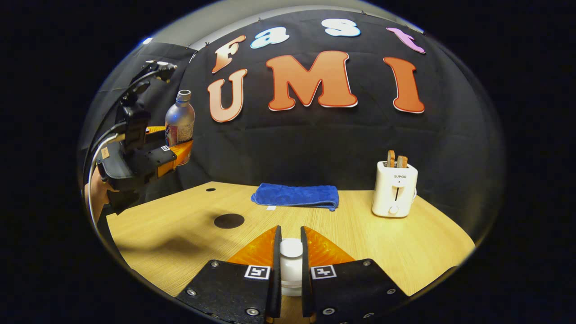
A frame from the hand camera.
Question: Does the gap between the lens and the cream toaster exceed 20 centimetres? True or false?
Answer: True

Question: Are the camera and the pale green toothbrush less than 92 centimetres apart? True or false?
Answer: I don't see a pale green toothbrush.

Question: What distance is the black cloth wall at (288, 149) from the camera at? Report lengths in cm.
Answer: 60.3 centimetres

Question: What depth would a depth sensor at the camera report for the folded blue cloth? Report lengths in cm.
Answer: 53.0 centimetres

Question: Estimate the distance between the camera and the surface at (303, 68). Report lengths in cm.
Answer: 47.0 centimetres

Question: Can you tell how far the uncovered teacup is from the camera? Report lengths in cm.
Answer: I don't see any uncovered teacup in this image.

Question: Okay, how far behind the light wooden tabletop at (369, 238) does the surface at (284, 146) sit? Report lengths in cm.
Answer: 34.5 centimetres

